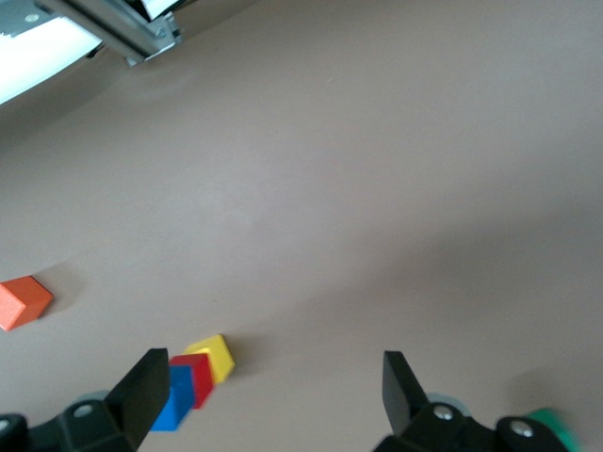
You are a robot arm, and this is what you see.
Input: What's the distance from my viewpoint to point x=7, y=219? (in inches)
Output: 21.2 in
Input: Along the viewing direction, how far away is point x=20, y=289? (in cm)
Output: 50.7 cm
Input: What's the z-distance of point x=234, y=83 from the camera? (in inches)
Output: 19.0 in
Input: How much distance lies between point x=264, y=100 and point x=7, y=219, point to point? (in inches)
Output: 16.7 in
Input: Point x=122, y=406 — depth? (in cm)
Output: 11.2 cm
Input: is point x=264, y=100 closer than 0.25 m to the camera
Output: Nope
